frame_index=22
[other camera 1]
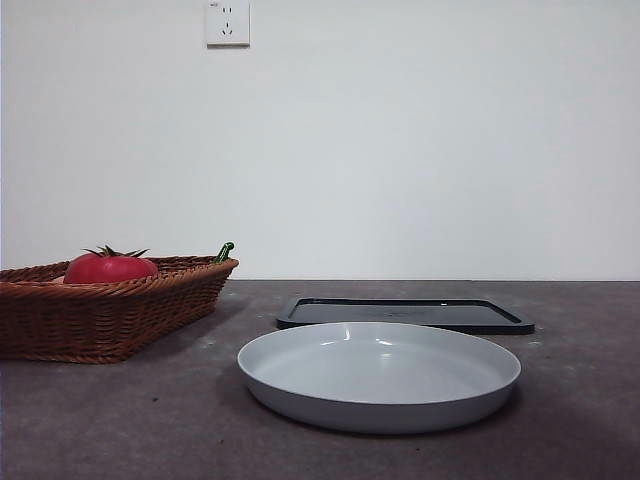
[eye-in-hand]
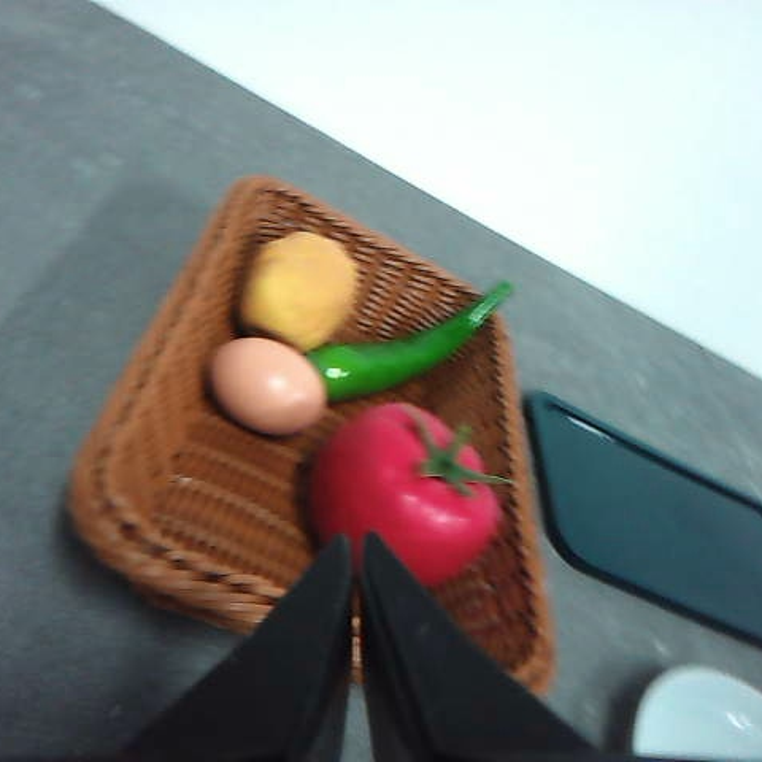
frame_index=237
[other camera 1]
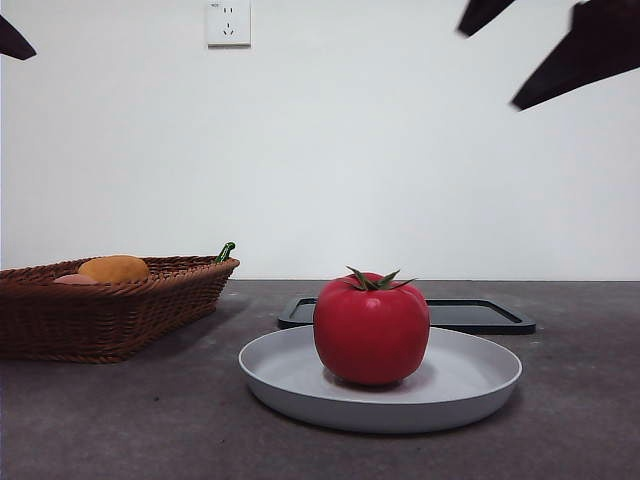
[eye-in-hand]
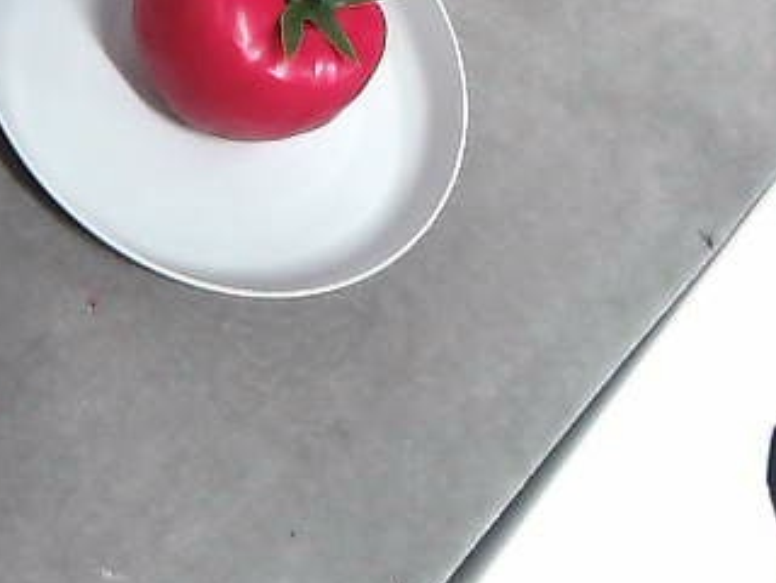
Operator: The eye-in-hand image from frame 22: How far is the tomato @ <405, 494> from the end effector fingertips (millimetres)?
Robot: 167 mm
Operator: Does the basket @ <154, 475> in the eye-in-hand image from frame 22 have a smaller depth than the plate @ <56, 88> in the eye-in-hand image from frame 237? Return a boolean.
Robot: True
